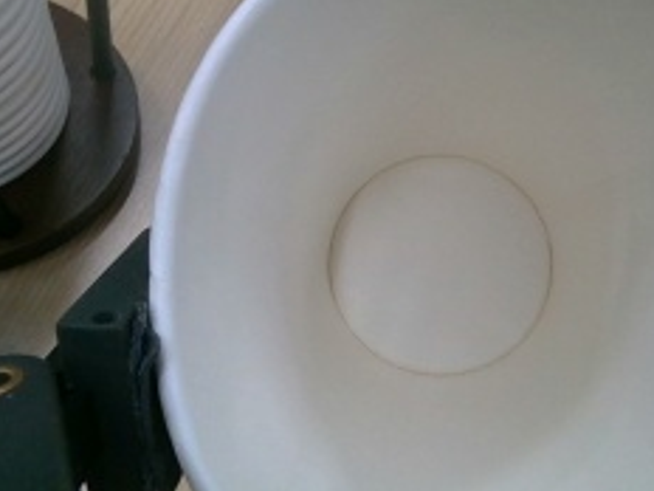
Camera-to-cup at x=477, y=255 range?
10.9 cm.
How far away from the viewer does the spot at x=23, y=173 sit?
19.1 cm.
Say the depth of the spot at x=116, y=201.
20.6 cm.
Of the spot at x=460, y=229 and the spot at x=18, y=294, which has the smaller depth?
The spot at x=460, y=229.
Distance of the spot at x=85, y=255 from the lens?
19.6 cm.
